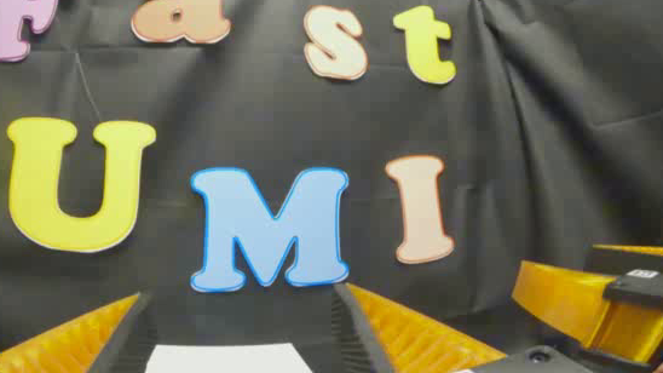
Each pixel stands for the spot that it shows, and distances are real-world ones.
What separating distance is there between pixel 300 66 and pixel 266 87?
0.122 metres

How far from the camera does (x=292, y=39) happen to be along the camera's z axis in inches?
38.21

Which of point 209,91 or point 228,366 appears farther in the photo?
point 209,91

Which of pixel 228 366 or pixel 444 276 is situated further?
pixel 444 276

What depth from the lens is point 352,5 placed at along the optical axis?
1067mm

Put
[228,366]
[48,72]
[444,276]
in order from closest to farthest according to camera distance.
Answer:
[228,366], [48,72], [444,276]

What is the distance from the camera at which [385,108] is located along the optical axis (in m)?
1.051

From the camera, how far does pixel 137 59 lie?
2.650 ft

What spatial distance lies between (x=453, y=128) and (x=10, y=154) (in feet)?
3.897

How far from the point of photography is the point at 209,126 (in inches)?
33.93

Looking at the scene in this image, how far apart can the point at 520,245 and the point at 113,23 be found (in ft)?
4.411

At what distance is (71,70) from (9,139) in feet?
0.831

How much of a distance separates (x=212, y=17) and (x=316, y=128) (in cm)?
43.3

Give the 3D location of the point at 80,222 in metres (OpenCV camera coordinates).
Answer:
(-0.522, 0.109, 0.700)

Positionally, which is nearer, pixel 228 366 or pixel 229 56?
pixel 228 366

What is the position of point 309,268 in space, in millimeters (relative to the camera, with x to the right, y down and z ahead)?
(-45, 221, 905)

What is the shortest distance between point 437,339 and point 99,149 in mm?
851

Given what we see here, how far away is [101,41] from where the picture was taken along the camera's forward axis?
77.5cm

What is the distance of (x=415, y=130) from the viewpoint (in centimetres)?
107.6

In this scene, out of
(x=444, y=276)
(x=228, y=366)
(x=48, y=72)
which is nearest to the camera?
(x=228, y=366)

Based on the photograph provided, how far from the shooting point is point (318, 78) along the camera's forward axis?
38.78 inches

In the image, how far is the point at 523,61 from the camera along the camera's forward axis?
1133 mm

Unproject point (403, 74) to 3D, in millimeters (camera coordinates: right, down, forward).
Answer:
(224, -361, 1092)
